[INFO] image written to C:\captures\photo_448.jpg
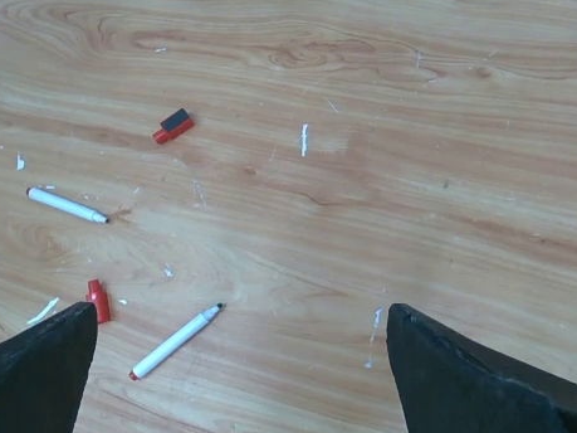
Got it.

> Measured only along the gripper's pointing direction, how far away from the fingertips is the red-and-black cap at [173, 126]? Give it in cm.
I'd say 24.4 cm.
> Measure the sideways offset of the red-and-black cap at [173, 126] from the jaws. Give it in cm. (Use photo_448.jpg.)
5.0 cm to the left, more or less.
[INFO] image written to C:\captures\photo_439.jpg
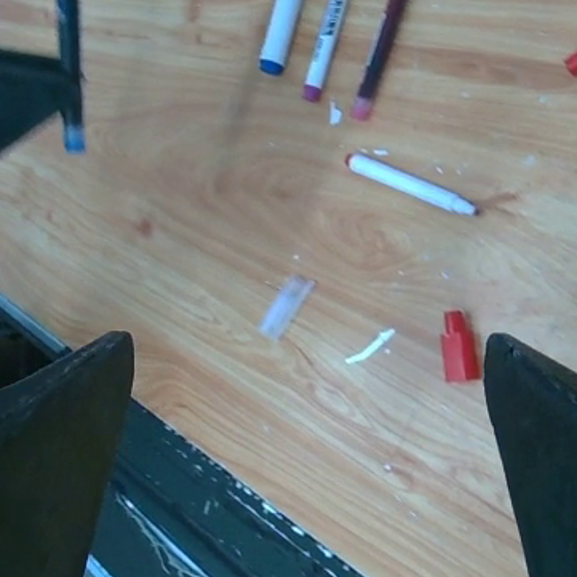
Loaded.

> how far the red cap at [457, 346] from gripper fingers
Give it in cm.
I'd put it at 16.3 cm.
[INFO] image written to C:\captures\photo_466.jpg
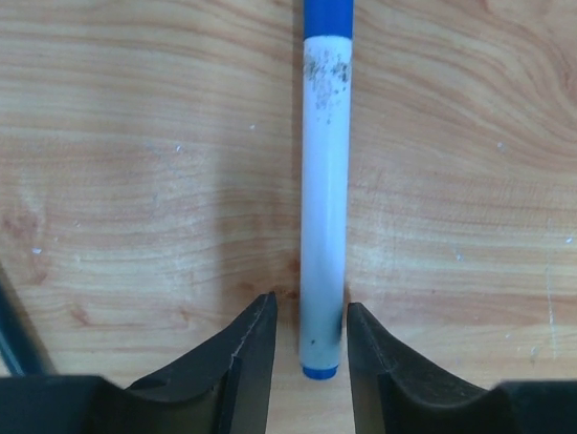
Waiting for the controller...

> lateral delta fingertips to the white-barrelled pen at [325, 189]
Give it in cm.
Close to 0.5 cm to the right.
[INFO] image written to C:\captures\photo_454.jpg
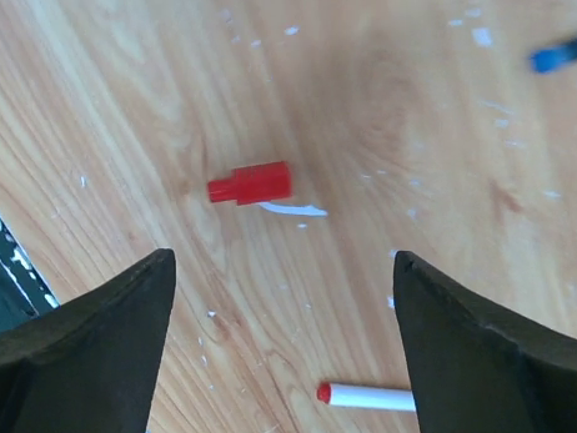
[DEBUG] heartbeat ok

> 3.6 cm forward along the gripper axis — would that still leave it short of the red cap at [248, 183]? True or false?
true
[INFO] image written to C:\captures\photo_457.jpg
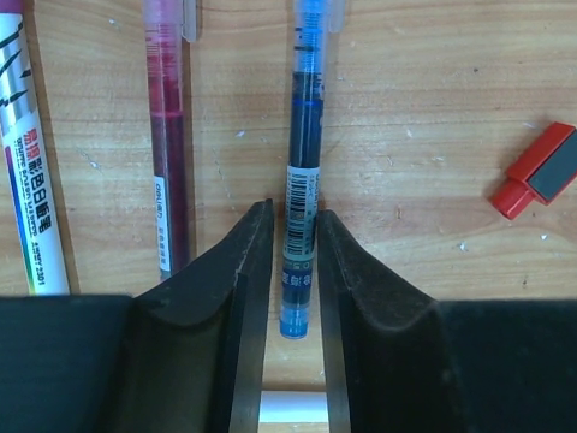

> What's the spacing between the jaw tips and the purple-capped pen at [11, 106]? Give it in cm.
8.6 cm.
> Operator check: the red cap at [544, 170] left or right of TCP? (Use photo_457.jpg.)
Confirmed: right.
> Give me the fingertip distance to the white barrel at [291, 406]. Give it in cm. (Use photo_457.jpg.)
It measures 6.8 cm.
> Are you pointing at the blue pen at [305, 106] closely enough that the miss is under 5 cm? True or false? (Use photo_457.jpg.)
true
